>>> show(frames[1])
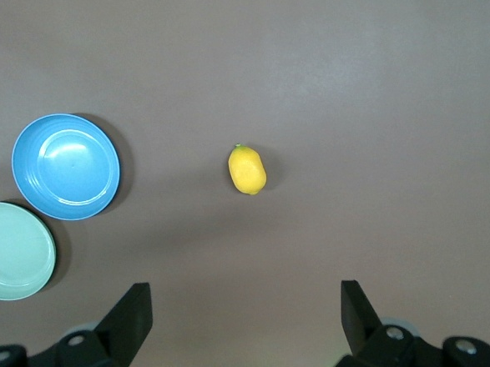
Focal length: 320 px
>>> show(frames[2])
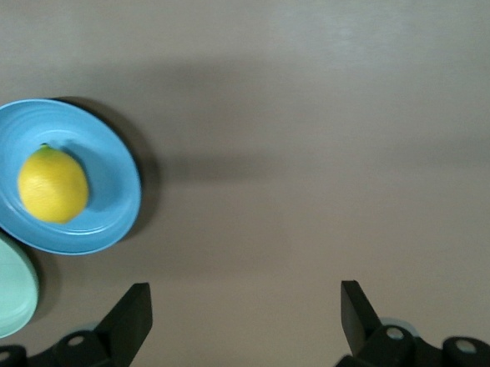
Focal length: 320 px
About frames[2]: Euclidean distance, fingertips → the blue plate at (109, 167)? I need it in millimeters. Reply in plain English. The blue plate at (109, 167) is located 291 millimetres from the end effector's fingertips.
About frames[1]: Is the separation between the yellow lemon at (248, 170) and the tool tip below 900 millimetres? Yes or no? Yes.
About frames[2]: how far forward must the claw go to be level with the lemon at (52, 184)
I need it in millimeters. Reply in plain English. Along where the gripper points, the separation between its tips and the lemon at (52, 184) is 181 millimetres.
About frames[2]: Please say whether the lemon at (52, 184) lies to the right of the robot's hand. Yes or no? No.
